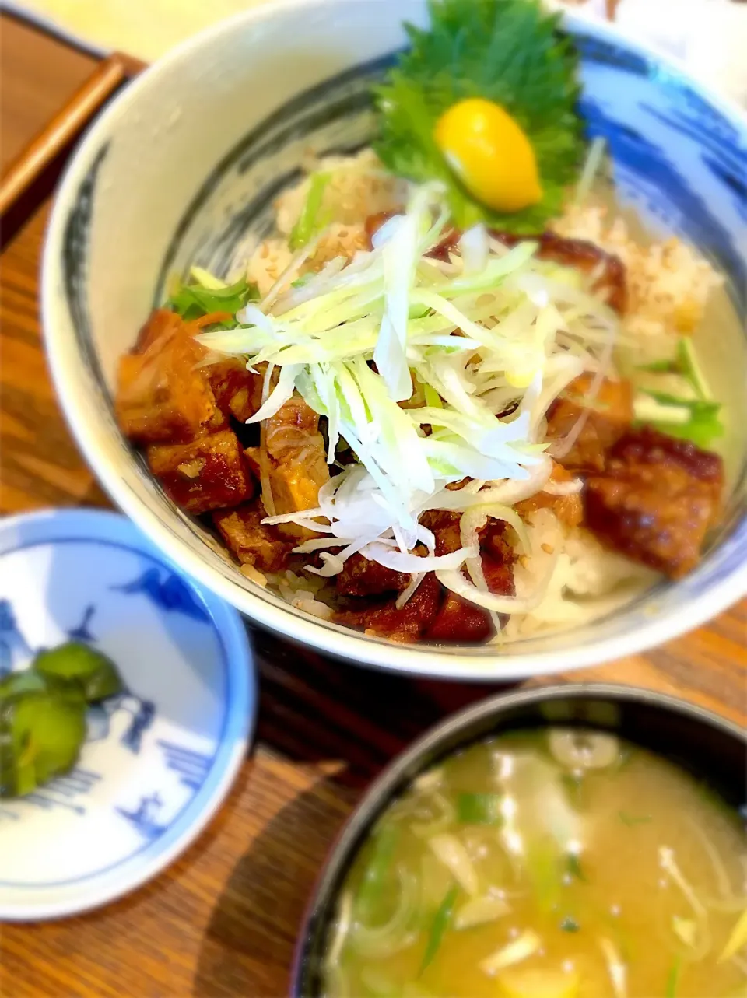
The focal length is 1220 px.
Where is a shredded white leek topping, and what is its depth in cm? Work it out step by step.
Position in the image: (433, 355)
Edge pixels: (334, 574), (492, 239)
Size in pixels = √((492 − 334)² + (574 − 239)²) = 370 px
Physical size ≈ 7.3 cm
Depth = focal length × physical size / size in pixels = 1220 × 7.3 / 370 = 24.1 cm
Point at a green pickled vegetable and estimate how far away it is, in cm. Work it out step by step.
Position in the image: (81, 669)
Edge pixels: (38, 654), (122, 687)
Size in pixels = √((122 − 38)² + (687 − 654)²) = 90 px
Physical size ≈ 2.6 cm
Depth = focal length × physical size / size in pixels = 1220 × 2.6 / 90 = 35.2 cm
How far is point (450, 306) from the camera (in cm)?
24.1
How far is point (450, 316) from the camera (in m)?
0.240
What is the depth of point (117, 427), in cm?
27.9
